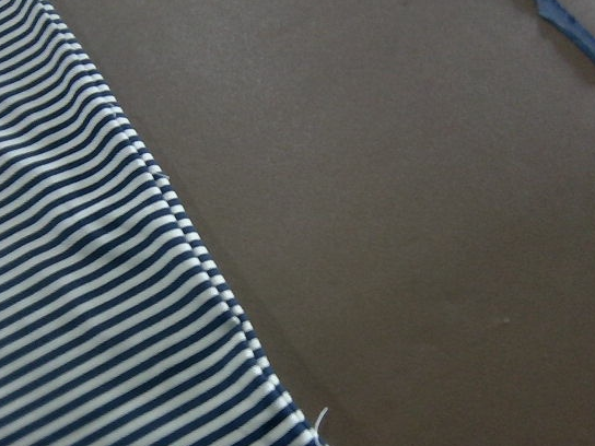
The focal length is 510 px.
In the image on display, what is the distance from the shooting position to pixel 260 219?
0.602 ft

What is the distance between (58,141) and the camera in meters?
0.198

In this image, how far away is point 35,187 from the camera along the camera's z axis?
19.0 centimetres

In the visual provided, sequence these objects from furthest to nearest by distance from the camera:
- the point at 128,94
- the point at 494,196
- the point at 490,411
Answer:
the point at 128,94 → the point at 494,196 → the point at 490,411

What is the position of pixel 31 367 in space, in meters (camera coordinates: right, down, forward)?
(-0.091, 0.050, 0.169)

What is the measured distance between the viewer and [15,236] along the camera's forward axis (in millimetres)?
185

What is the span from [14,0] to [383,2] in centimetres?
16.0

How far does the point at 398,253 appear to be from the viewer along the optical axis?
177mm

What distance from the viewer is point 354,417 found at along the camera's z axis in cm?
16.1

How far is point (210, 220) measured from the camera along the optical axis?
0.185 m

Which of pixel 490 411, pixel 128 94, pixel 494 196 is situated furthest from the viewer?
pixel 128 94

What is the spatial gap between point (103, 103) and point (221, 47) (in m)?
0.053

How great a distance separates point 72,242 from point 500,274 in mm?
151

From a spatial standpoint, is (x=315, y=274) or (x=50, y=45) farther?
(x=50, y=45)

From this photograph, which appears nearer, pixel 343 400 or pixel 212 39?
pixel 343 400

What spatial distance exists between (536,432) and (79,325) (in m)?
0.153

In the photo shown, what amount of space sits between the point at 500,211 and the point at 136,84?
0.487ft

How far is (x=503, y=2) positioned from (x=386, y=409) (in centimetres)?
16.3

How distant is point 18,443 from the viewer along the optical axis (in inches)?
6.37

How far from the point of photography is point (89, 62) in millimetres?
206

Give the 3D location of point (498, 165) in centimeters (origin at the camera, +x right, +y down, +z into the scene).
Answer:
(7.2, -2.1, 18.5)

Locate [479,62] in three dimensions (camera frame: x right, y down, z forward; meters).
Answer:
(0.070, -0.061, 0.198)

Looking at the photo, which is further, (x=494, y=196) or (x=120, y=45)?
(x=120, y=45)
